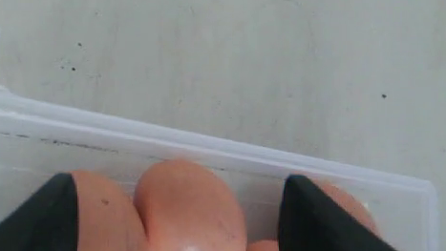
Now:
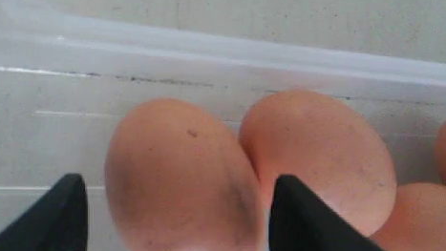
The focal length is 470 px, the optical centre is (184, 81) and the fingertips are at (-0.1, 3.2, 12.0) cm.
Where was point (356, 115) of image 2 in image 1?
[224, 184]
